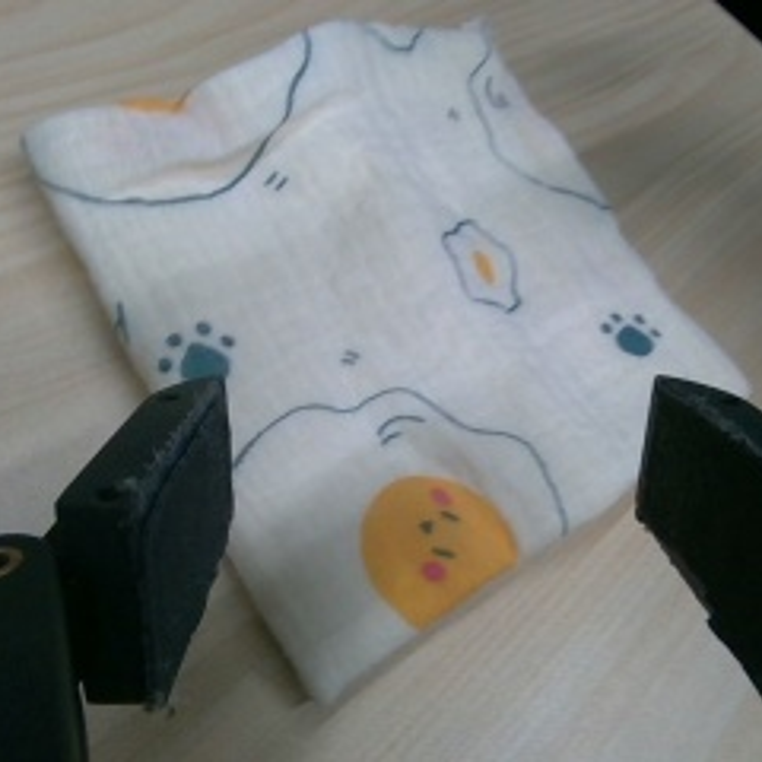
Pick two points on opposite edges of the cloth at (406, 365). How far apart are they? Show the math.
True span ≈ 13.9 cm
Endpoints: (206, 79), (536, 550)
Span in pixels = √((536 − 206)² + (550 − 79)²) = 575 px
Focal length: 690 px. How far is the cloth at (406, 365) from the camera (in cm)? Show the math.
Depth = focal length × true span ÷ span in pixels = 690 × 13.9 ÷ 575 = 16.7 cm
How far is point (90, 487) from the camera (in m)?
0.07
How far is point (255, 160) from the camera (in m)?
0.17
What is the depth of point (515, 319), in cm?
18.1
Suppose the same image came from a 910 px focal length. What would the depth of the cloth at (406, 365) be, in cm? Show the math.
Depth = focal length × true span ÷ span in pixels = 910 × 13.9 ÷ 575 = 22.0 cm
